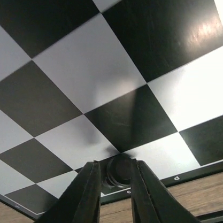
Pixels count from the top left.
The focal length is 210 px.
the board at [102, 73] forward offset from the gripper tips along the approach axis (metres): 0.005
